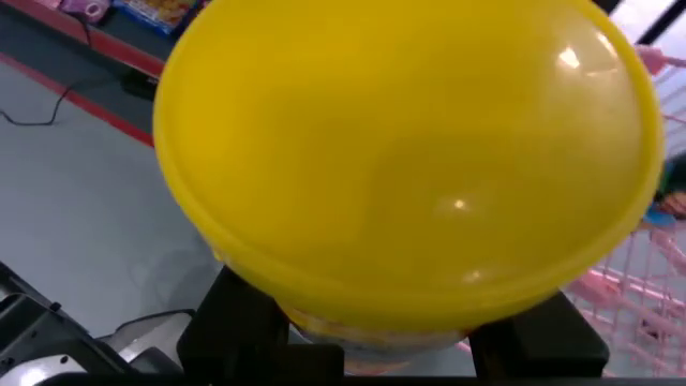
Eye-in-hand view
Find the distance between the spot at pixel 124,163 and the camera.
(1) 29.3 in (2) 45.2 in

2

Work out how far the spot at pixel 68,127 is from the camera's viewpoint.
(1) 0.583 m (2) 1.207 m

2

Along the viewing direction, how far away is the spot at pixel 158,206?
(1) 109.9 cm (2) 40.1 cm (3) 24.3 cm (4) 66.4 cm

1

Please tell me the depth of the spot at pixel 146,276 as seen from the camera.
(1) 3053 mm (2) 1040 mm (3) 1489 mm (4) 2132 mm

2

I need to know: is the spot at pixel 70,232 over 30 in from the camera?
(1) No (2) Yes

2

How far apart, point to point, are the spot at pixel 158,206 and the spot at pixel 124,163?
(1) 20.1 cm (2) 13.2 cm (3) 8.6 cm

1

